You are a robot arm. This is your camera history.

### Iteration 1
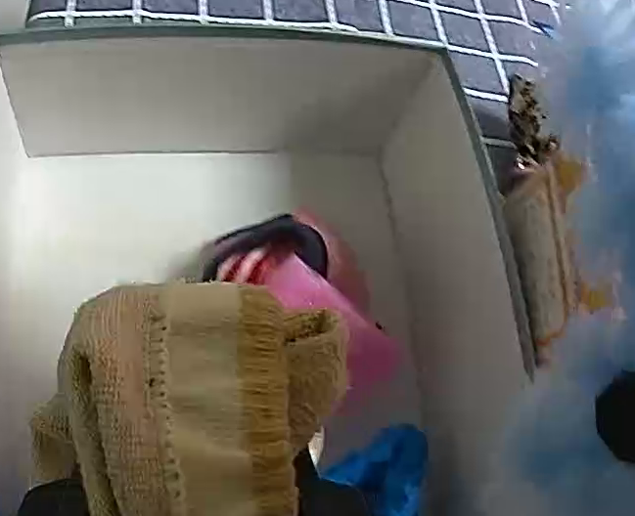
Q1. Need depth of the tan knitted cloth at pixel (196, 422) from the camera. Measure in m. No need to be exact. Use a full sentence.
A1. By my estimate, the tan knitted cloth at pixel (196, 422) is 0.08 meters from the camera.

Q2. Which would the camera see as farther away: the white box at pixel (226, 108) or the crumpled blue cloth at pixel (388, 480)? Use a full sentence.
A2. Comparing the white box at pixel (226, 108) with the crumpled blue cloth at pixel (388, 480), the object at greater depth is the white box.


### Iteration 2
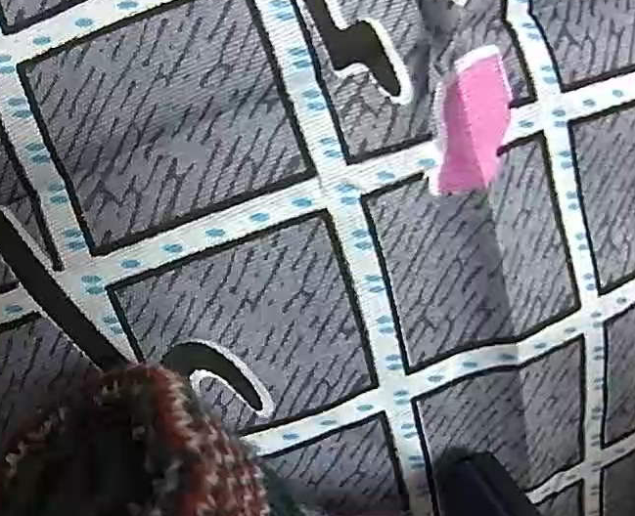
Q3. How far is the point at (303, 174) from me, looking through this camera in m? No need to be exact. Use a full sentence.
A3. The distance from the camera to the point at (303, 174) is 0.09 meters.

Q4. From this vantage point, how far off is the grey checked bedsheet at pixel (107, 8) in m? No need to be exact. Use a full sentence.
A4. The range from the camera to the grey checked bedsheet at pixel (107, 8) is 0.08 meters.

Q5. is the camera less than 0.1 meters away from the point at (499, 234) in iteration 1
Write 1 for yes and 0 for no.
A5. 0

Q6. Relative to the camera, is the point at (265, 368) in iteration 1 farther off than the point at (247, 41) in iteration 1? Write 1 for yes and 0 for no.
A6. 0

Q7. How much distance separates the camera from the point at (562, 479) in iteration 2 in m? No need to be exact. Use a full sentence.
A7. The camera is separated from the point at (562, 479) in iteration 2 by 0.12 meters.

